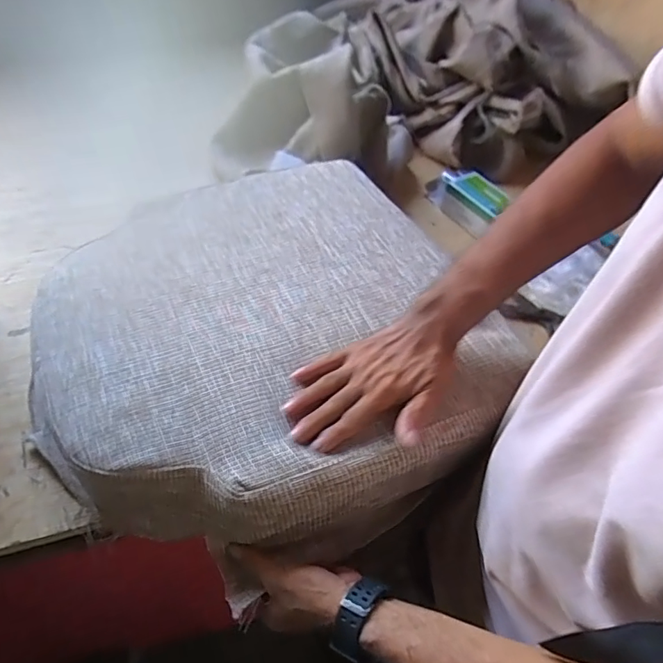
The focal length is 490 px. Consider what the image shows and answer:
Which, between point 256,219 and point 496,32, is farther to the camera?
point 496,32

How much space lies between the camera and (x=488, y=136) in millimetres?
957

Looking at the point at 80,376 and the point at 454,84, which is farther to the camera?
the point at 454,84

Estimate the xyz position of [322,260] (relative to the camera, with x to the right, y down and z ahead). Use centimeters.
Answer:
(-1.4, -8.3, 61.6)

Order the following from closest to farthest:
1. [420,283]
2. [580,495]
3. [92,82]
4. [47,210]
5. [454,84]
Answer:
[580,495], [420,283], [47,210], [454,84], [92,82]

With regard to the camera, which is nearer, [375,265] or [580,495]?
[580,495]

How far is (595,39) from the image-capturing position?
996mm

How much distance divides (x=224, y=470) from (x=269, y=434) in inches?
2.15

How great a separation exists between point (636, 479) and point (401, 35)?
3.383 feet

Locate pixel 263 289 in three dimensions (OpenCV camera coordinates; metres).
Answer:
(-0.082, -0.046, 0.578)

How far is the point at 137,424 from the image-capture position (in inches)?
17.56

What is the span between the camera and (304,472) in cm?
42.7

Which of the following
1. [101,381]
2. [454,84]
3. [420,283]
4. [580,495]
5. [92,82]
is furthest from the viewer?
[92,82]

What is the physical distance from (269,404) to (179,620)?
0.776 metres

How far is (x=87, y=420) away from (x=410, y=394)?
30.9cm

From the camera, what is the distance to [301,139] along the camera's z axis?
33.09 inches

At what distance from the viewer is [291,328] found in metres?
0.541

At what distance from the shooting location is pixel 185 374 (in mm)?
488

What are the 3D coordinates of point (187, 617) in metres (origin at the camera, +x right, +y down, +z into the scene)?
(-0.312, 0.616, 0.971)

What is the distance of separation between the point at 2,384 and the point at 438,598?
597 millimetres

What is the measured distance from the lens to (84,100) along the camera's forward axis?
3.995ft

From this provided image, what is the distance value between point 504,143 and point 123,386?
79.4 cm

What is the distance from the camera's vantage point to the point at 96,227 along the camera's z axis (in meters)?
0.833
